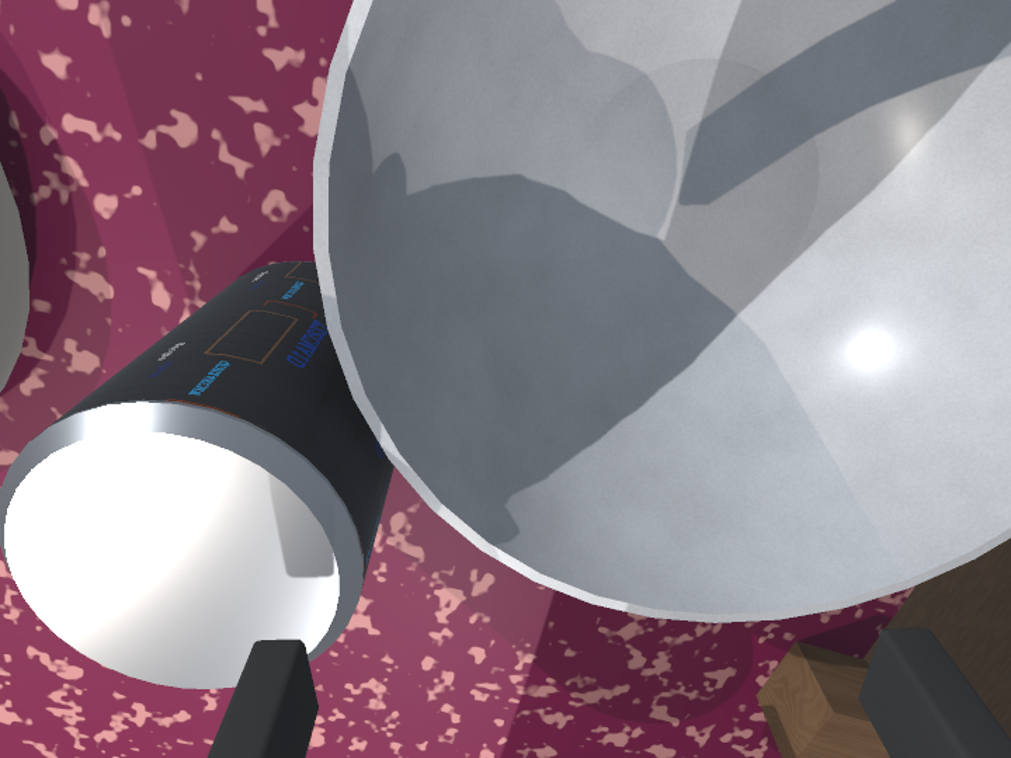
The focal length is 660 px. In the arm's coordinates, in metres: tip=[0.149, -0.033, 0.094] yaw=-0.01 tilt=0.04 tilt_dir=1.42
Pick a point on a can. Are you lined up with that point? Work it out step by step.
Can: at (204, 494)
Going straight down, the gripper lands at: (552, 429)
Error right in the image: about -0.073 m
Error up in the image: about 0.029 m (as if seen from straight overhead; perspective puts the point's pixel below the landing spot)
Image right, in the arm's axes = (cos(yaw), sin(yaw)) = (cos(-0.01), sin(-0.01)) = (1.000, -0.010)
Image up, in the arm's axes = (-sin(yaw), cos(yaw)) = (0.010, 1.000)
Move = error right * image right + error up * image up = -0.073 * (1.000, -0.010) + 0.029 * (0.010, 1.000) = (-0.073, 0.030) m
New position = tip + move = (0.149, -0.033) + (-0.073, 0.030) = (0.076, -0.003) m
Distance to move = sqrt((-0.073)^2 + 0.030^2) = 0.079 m
Lined up (within 0.02 m)? 0.079 >= 0.02, so no
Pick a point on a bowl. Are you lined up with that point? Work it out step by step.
Bowl: at (681, 287)
Going straight down, the gripper lands at: (552, 429)
Error right in the image: about 0.045 m
Error up in the image: about 0.036 m
Image right, in the arm's axes = (cos(yaw), sin(yaw)) = (cos(-0.01), sin(-0.01)) = (1.000, -0.010)
Image up, in the arm's axes = (-sin(yaw), cos(yaw)) = (0.010, 1.000)
Move = error right * image right + error up * image up = 0.045 * (1.000, -0.010) + 0.036 * (0.010, 1.000) = (0.045, 0.036) m
New position = tip + move = (0.149, -0.033) + (0.045, 0.036) = (0.194, 0.003) m
Distance to move = sqrt(0.045^2 + 0.036^2) = 0.058 m
Lined up (within 0.02 m)? 0.058 >= 0.02, so no
